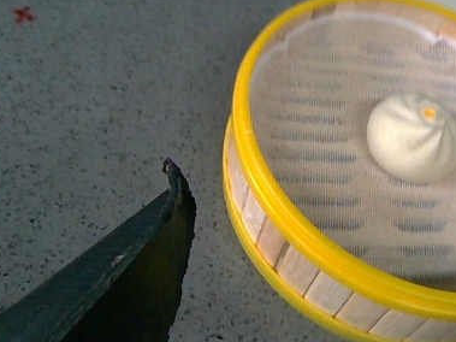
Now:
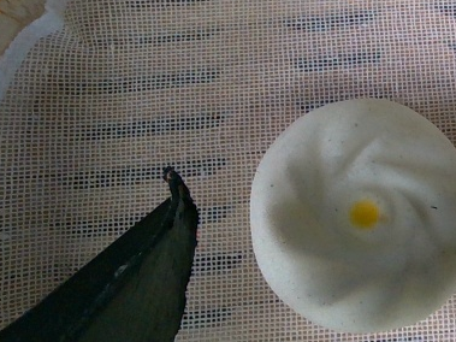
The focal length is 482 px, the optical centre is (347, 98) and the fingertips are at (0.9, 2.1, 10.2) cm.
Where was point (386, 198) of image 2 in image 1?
[436, 110]
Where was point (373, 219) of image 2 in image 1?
[432, 115]
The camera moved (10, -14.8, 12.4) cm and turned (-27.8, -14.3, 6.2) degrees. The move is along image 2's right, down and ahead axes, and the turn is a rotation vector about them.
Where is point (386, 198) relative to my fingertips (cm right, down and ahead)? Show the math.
Same point in image 1: (436, 110)
Lens distortion: small
Corrected for the turn = (436, 110) rotated by (27.8, 14.3, -6.2) degrees = (579, -173)
Shift in y = -173 - 198 = -371 px
Pixels from centre = -173 - 98 = -271 px
Depth = (focal length × move down - pixels from centre × move ahead) / shift = (482 × (-14.8) - (-271) × 12.4) / (-371) = (-7133.6 - (-3360.4)) / (-371) = -3773.2 / (-371) = 10.2 cm
Right of the camera = (x - centre x) × depth / focal length = (386 - 347) × 10.2 / 482 = 0.8 cm
Down from the camera = (y - centre y) × depth / focal length = (198 - 98) × 10.2 / 482 = 2.1 cm
Offset = (right, down, depth) - fingertips = (0.8, 2.1, 10.2) - (0.9, 2.1, 10.2) = (-0.1, 0.0, 0.0) cm
If I closed now, would that point be between the fingertips? yes
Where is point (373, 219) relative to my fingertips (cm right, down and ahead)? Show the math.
Same point in image 1: (432, 115)
Lens distortion: small
Corrected for the turn = (432, 115) rotated by (27.8, 14.3, -6.2) degrees = (573, -165)
Shift in y = -165 - 219 = -384 px
Pixels from centre = -165 - 98 = -263 px
Depth = (focal length × move down - pixels from centre × move ahead) / shift = (482 × (-14.8) - (-263) × 12.4) / (-384) = (-7133.6 - (-3261.2)) / (-384) = -3872.4 / (-384) = 10.1 cm
Right of the camera = (x - centre x) × depth / focal length = (373 - 347) × 10.1 / 482 = 0.5 cm
Down from the camera = (y - centre y) × depth / focal length = (219 - 98) × 10.1 / 482 = 2.5 cm
Offset = (right, down, depth) - fingertips = (0.5, 2.5, 10.1) - (0.9, 2.1, 10.2) = (-0.4, 0.4, -0.1) cm
If I closed now, would that point be between the fingertips? yes
